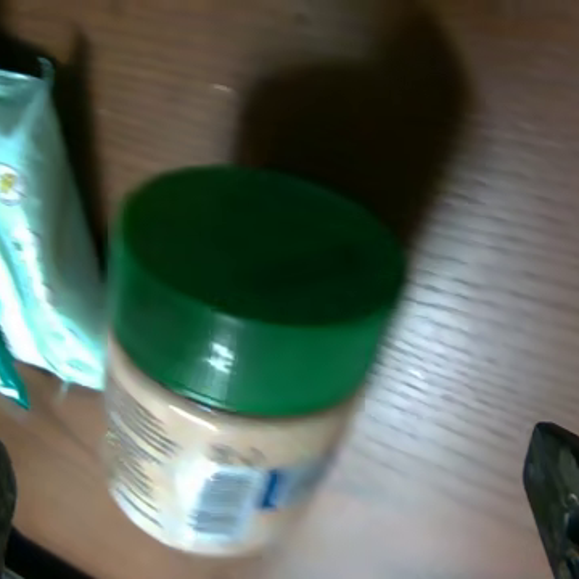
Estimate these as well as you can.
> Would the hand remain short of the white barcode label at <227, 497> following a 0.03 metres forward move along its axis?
no
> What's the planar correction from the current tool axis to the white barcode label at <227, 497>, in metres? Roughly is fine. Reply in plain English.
In the plane normal to the approach direction, the tool must move to align with the white barcode label at <227, 497> by 0.01 metres left and 0.02 metres down.
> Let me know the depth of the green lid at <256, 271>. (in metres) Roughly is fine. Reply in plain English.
The camera depth at the green lid at <256, 271> is 0.10 metres.
